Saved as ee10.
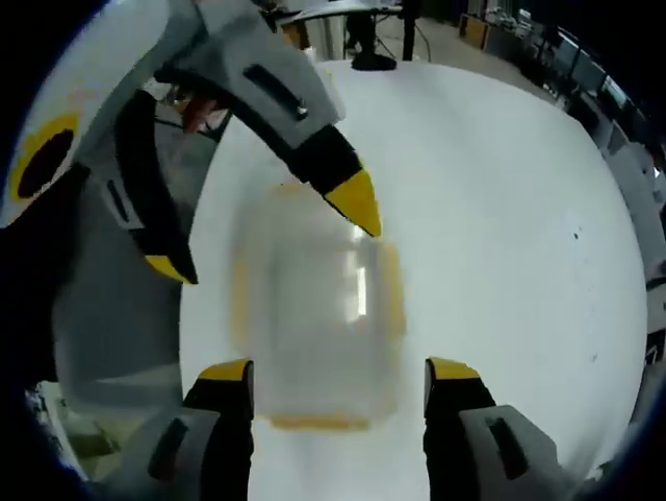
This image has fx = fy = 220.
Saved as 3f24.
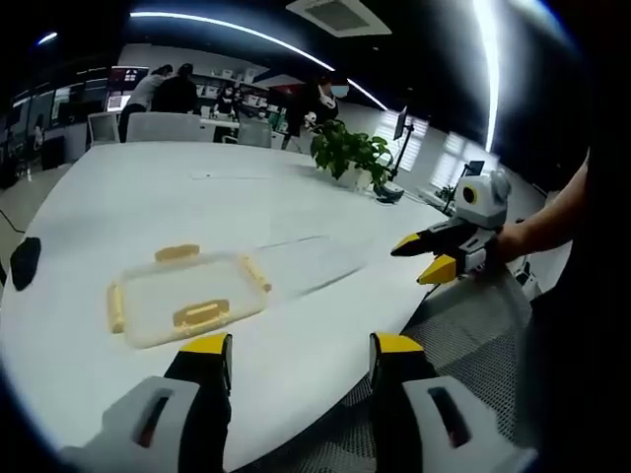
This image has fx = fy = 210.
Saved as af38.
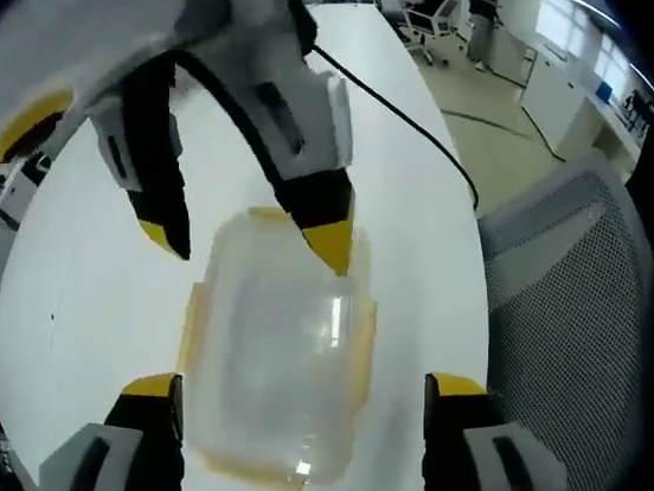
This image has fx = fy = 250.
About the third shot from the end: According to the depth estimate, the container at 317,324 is 8.0 in from the camera.
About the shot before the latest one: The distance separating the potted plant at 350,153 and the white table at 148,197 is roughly 28.6 in.
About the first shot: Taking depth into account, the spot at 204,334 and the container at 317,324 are 5.4 in apart.
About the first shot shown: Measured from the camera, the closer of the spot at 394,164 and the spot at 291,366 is the spot at 291,366.
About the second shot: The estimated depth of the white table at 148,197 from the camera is 13.3 in.
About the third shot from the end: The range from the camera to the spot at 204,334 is 8.3 in.
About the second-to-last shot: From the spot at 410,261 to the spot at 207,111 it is 232.3 in.
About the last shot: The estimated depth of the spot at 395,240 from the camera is 9.5 in.
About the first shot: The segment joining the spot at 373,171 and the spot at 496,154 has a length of 8.5 in.
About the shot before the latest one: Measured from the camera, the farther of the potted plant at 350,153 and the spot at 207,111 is the spot at 207,111.
